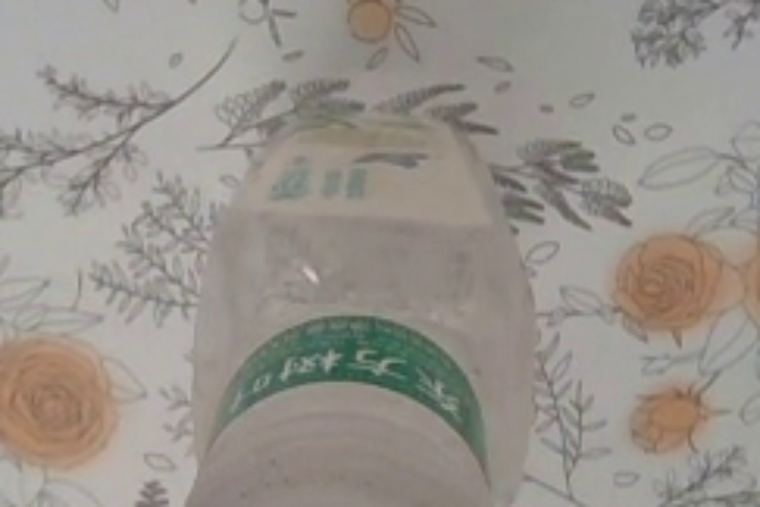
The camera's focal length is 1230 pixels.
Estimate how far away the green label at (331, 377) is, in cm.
17.8
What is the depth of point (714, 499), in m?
0.352
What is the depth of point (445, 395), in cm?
17.0
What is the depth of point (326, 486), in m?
0.142
